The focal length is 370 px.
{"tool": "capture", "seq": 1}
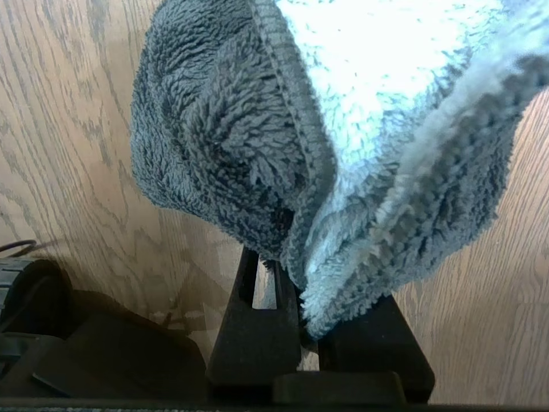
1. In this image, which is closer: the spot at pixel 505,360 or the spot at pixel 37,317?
spot at pixel 37,317
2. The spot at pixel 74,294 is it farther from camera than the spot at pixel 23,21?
yes
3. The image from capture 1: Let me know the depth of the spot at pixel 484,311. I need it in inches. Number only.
22.4
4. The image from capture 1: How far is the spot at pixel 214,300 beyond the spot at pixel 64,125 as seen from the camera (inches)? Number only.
4.2
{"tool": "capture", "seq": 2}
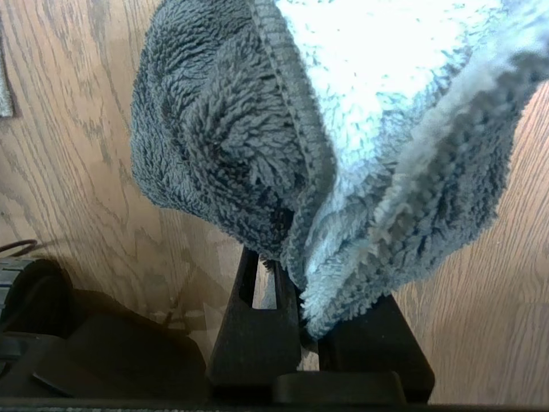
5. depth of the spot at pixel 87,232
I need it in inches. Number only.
19.8
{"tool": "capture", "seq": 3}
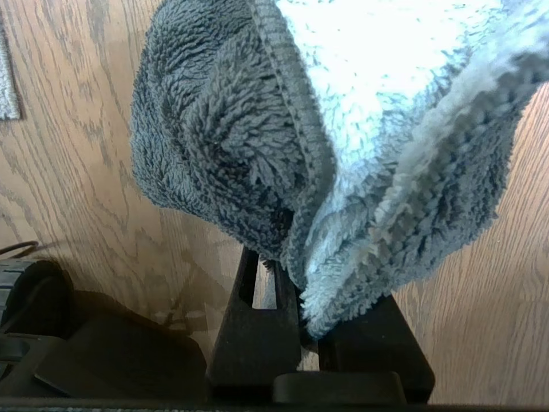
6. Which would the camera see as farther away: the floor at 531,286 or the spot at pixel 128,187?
floor at 531,286
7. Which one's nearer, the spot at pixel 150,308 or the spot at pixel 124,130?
spot at pixel 124,130
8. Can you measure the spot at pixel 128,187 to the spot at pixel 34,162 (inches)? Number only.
4.9
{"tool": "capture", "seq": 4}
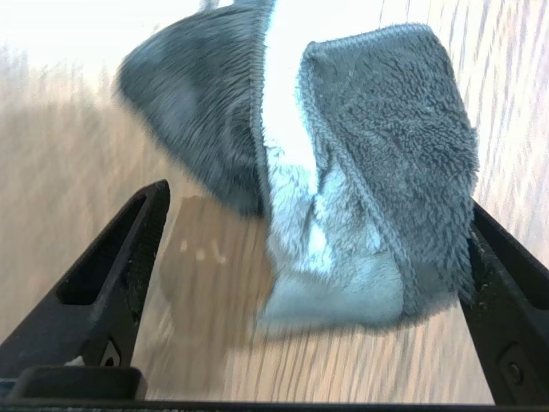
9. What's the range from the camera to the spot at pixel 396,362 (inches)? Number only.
10.5
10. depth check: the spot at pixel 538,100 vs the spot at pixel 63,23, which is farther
spot at pixel 538,100
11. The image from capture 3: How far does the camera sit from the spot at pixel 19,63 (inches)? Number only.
16.3
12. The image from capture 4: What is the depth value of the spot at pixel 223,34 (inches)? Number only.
6.7
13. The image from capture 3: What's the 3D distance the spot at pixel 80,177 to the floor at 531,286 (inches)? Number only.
26.1
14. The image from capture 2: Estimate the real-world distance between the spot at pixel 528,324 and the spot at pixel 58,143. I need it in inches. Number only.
28.5
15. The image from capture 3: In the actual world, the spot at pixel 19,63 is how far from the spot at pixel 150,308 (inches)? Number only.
14.5
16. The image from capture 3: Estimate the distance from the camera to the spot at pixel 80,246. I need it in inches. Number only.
20.2
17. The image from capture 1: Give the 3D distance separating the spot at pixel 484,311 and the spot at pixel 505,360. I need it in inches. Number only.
4.1
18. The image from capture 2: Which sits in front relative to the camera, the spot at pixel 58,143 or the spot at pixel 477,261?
spot at pixel 58,143
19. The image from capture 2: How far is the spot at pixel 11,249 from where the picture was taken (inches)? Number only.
20.1
